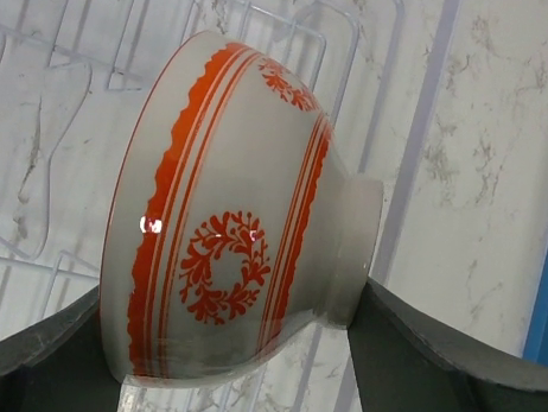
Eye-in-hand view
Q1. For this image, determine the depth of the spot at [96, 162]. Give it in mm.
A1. Maybe 256 mm.

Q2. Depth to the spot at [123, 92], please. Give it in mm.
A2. Depth: 260 mm.

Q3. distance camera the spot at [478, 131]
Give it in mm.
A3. It's 354 mm away.

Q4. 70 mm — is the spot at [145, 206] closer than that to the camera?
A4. no

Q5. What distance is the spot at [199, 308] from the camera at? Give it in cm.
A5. Close to 10.3 cm.

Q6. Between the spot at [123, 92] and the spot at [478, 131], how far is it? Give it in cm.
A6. I'd say 25.5 cm.

